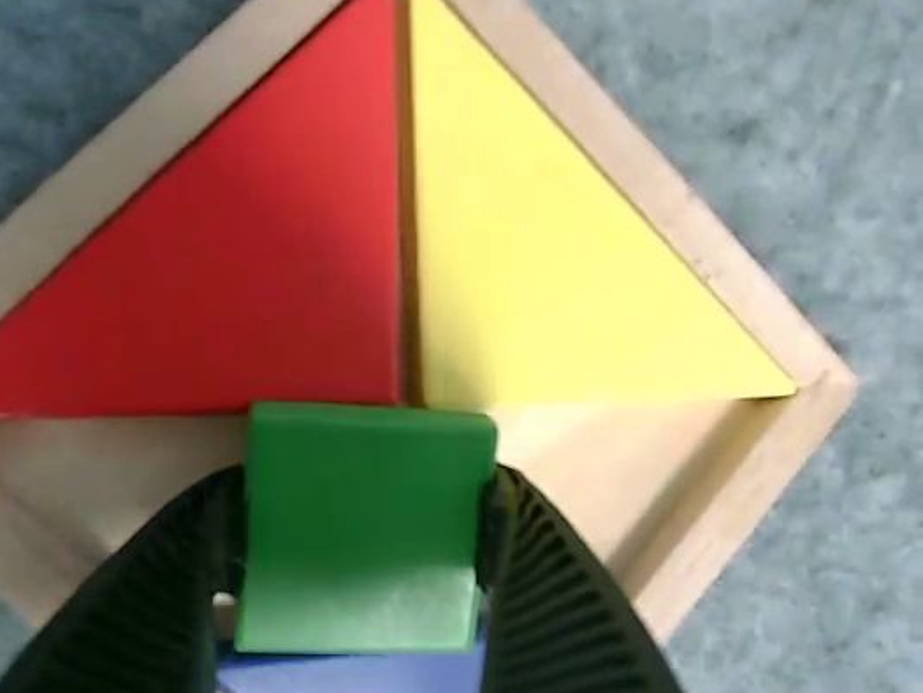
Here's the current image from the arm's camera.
> If I nudge the green square away from the large yellow triangle @ 554,296, which way does it travel in the photo, right or left?
left
> To widen the gap between the large yellow triangle @ 554,296 and the green square by nudging only the green square, which side of the green square do you touch, right or left, in the camera's view?
right
